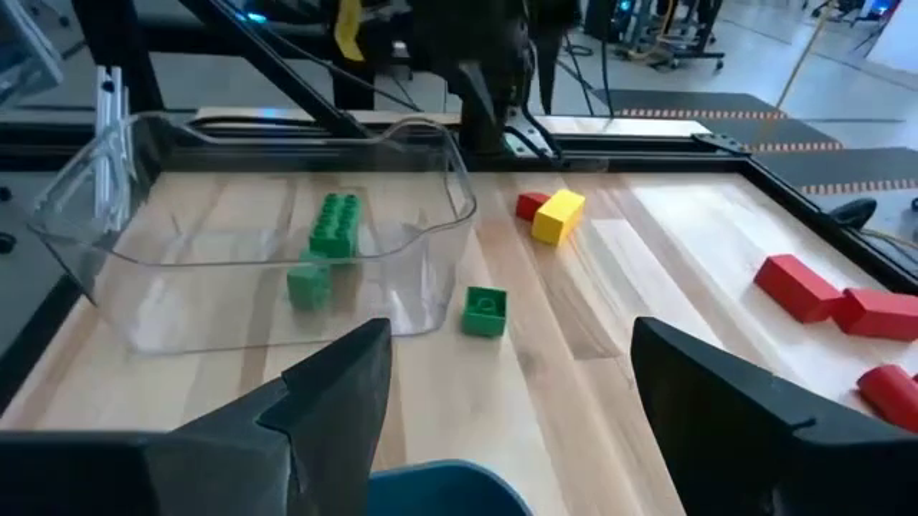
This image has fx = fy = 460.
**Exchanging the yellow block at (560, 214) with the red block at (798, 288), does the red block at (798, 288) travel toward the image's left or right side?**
Left.

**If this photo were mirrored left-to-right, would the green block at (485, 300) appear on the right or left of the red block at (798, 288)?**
Right.

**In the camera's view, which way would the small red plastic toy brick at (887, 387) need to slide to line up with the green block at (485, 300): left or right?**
Left.

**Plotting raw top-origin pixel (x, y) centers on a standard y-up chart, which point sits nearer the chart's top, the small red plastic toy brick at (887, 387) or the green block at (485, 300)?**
The small red plastic toy brick.

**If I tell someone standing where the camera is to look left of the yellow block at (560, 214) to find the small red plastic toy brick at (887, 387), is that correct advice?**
No.

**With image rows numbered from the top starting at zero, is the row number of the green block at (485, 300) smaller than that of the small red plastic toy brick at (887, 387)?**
Yes.

